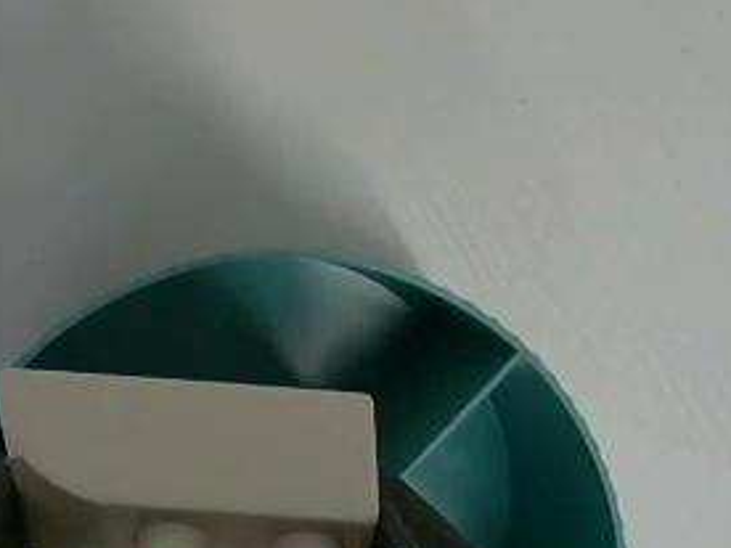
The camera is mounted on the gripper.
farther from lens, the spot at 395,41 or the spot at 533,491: The spot at 395,41
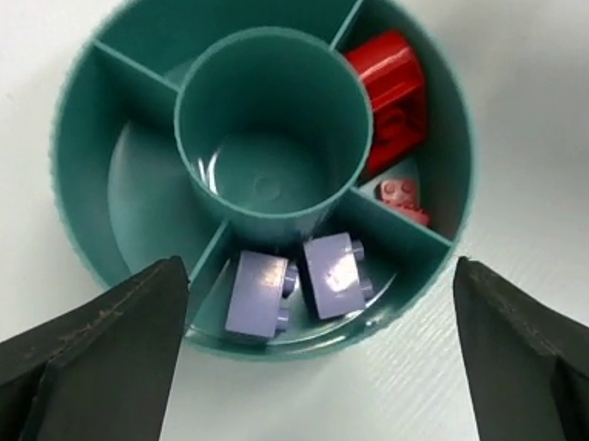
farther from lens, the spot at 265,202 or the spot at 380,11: The spot at 265,202
